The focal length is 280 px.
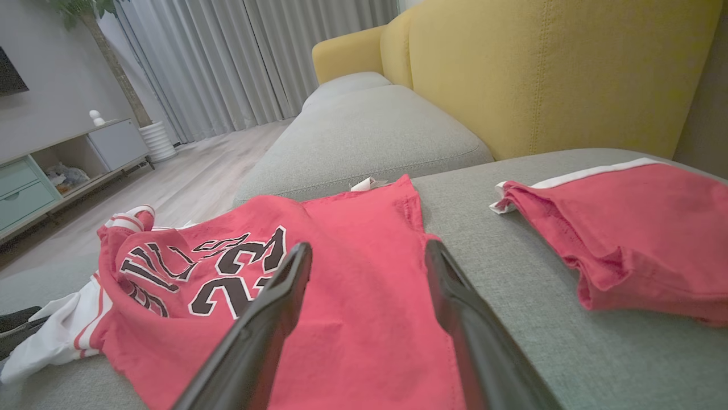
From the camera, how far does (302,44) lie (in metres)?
2.990

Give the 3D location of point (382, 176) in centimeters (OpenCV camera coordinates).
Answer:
(3.4, -9.9, 53.7)

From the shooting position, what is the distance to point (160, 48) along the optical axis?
291.5cm

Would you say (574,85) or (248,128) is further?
(248,128)

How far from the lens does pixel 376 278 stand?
203 millimetres

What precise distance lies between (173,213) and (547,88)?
5.665 feet

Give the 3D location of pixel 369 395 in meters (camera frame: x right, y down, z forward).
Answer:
(0.002, 0.085, 0.141)

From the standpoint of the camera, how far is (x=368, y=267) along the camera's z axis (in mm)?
215

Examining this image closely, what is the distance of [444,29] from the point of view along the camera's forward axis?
78.3 cm

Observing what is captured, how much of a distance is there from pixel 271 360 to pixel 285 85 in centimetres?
363.3

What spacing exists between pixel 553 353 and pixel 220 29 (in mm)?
3829

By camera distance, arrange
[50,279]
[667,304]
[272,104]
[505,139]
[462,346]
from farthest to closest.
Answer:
[272,104], [505,139], [50,279], [667,304], [462,346]

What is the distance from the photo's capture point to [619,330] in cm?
15.0

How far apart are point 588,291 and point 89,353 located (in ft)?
1.136

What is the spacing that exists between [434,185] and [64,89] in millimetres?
3241

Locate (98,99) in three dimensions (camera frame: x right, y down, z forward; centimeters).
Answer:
(-238.0, -114.4, 240.0)

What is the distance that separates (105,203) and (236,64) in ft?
6.560

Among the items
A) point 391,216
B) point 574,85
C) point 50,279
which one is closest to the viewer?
point 391,216

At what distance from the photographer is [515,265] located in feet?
0.666

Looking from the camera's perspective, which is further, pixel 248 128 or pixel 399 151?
pixel 248 128

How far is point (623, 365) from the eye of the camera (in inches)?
5.35

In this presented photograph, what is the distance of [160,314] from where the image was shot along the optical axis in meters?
0.216

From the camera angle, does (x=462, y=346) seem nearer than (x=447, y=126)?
Yes
